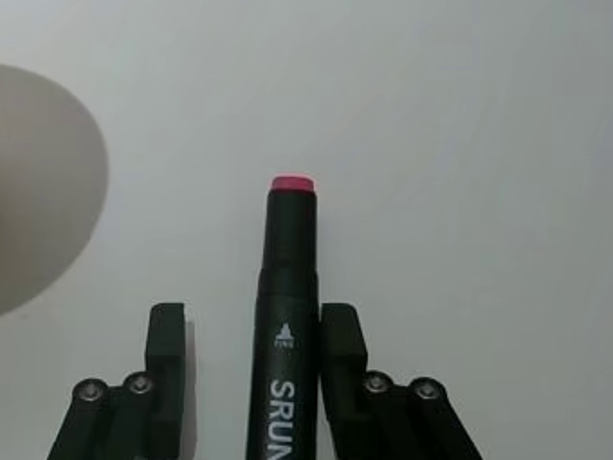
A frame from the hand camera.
Input: Need depth of pixel (237, 22) from the camera. Roughly is fine.
Output: 243 mm
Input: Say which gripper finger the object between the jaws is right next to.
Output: It is right next to the right gripper finger.
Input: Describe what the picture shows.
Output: A black marker with a pinkish-red end lies on a plain pale surface between two black gripper fingers, with a round grayish shape at the left edge.
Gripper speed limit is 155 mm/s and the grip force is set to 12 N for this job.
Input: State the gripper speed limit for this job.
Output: The gripper speed limit is 155 mm/s.
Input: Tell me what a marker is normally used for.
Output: A marker is normally used for drawing, coloring or writing.
Input: Which is nearest the camera out of pixel (222, 22) and pixel (92, 403)?
Output: Pixel (92, 403)
Input: Identify whichever of the red-capped pen at (289, 246) and pixel (264, 27) lies farther from the camera.
Output: Pixel (264, 27)
Input: I'd like to know the distance between pixel (383, 80) and the red-capped pen at (289, 246). Roughly is fine.
Output: 82 mm
